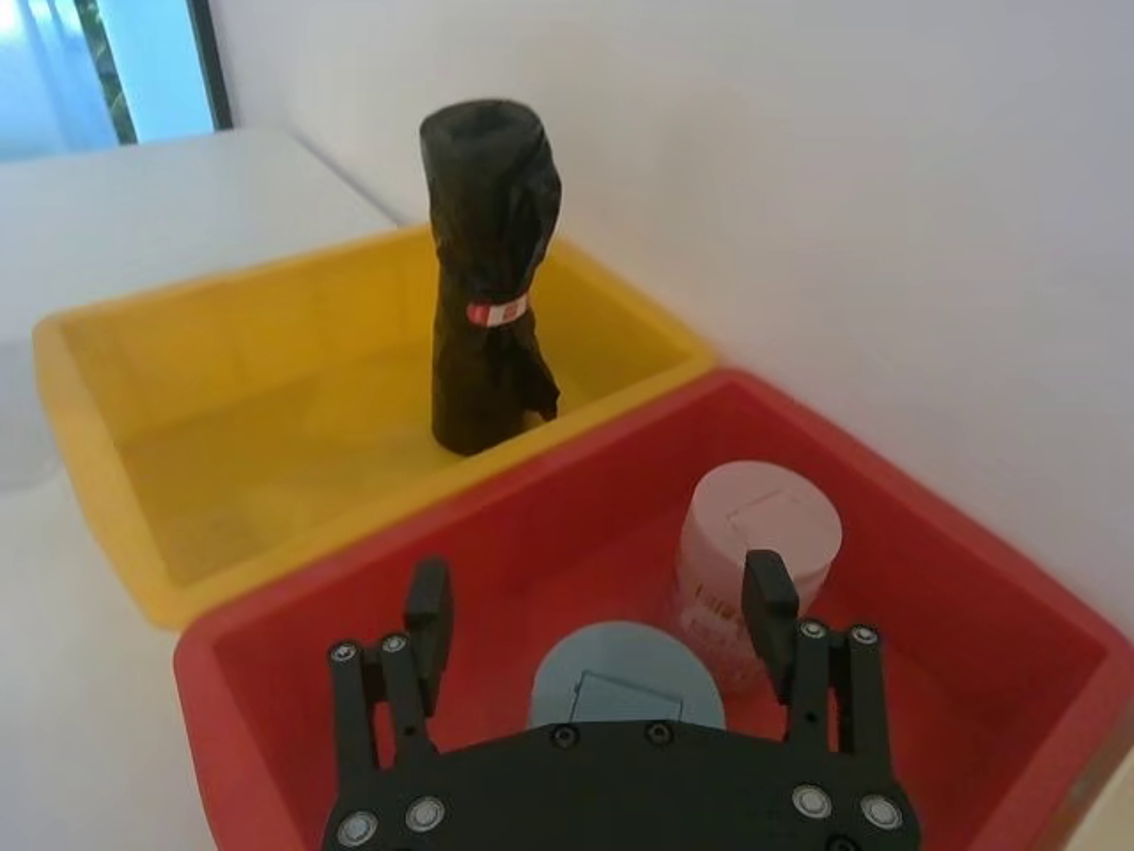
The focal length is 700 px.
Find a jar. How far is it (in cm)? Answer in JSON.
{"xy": [624, 681], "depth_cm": 17.5}
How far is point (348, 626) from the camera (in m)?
0.222
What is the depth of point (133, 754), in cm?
23.2
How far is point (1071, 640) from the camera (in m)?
0.221
